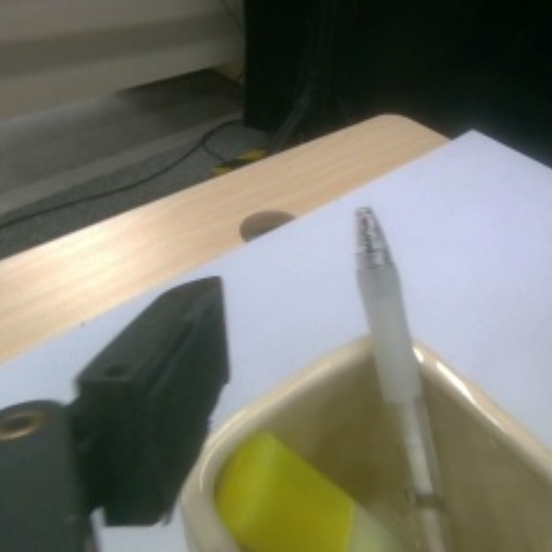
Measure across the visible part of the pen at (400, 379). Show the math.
Physical span ≈ 1.2 cm
Edge pixels: (380, 384), (420, 375)
Span in pixels = √((420 − 380)² + (384 − 375)²) = 41 px
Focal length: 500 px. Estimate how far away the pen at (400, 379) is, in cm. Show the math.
Distance = focal length × physical span / span in pixels = 500 × 1.2 / 41 = 14.6 cm
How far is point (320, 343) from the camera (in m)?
0.282
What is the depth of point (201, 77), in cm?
201.0
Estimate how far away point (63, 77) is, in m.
1.239
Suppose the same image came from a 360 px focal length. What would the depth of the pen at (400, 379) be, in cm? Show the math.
Distance = focal length × physical span / span in pixels = 360 × 1.2 / 41 = 10.5 cm
